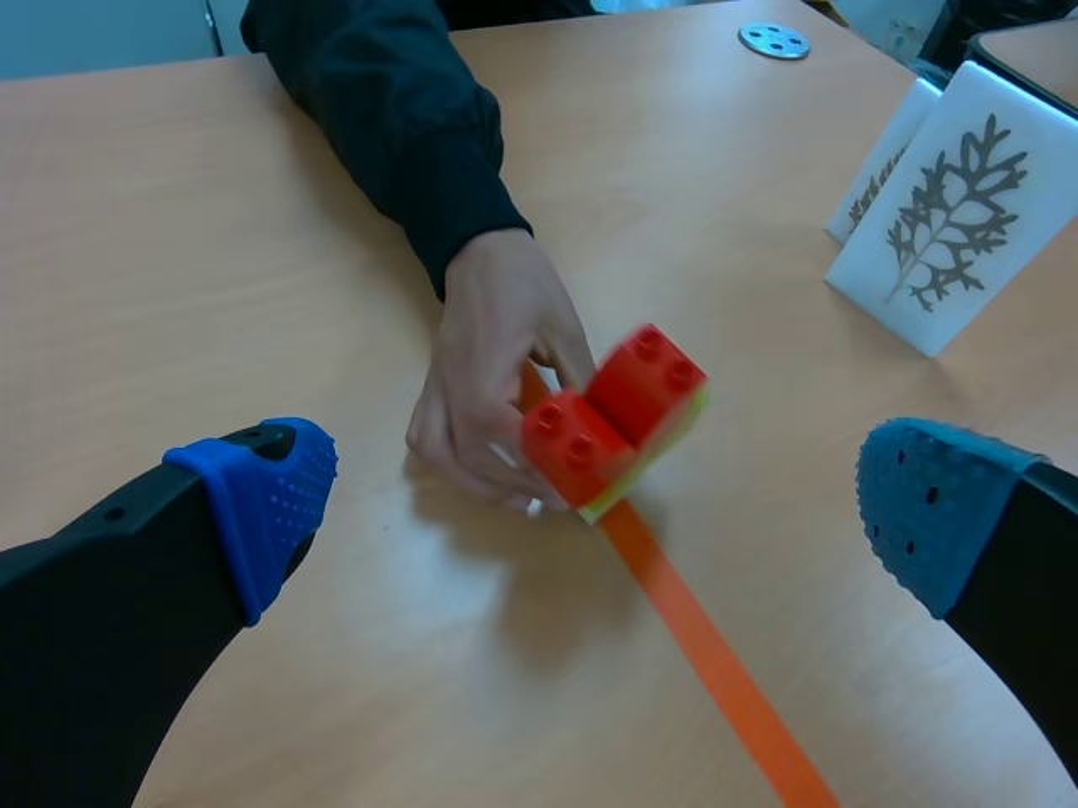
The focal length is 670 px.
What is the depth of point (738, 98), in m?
0.592
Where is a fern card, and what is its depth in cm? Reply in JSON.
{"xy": [979, 192], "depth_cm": 35.9}
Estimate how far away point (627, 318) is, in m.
0.406
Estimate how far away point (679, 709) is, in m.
0.274
